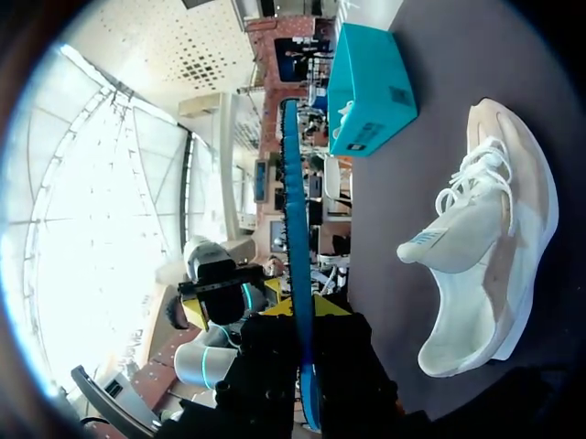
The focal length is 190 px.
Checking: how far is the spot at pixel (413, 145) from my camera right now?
Its depth is about 34.4cm.
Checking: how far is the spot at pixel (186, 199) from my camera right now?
Its depth is about 720.0cm.
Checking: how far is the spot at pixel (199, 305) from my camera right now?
Its depth is about 16.5cm.
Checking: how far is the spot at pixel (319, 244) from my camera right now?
Its depth is about 265.4cm.
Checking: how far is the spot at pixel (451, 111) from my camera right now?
Its depth is about 20.1cm.
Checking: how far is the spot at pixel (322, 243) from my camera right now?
Its depth is about 261.9cm.
